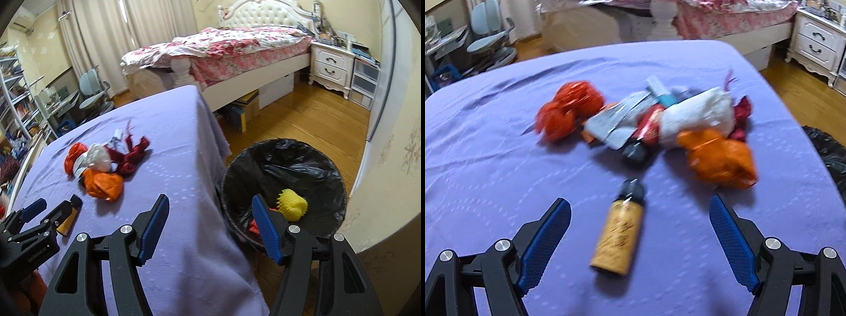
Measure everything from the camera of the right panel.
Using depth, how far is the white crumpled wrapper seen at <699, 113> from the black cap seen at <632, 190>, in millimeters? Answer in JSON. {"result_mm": 73}
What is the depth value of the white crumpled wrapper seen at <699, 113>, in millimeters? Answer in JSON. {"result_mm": 155}
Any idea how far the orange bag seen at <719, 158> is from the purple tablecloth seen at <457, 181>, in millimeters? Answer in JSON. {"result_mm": 269}
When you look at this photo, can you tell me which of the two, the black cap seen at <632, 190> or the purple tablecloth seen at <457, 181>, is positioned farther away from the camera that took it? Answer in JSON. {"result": "purple tablecloth"}
